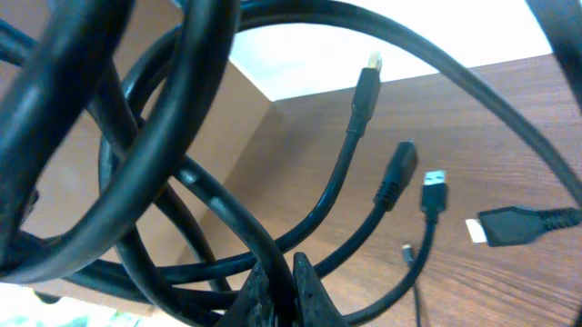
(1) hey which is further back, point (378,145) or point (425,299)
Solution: Point (378,145)
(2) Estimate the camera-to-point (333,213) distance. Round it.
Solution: Around 61 cm
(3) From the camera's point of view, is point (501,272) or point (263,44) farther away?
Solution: Point (263,44)
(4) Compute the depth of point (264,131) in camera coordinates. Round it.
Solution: Around 104 cm
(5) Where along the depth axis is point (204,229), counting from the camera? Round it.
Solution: Around 94 cm
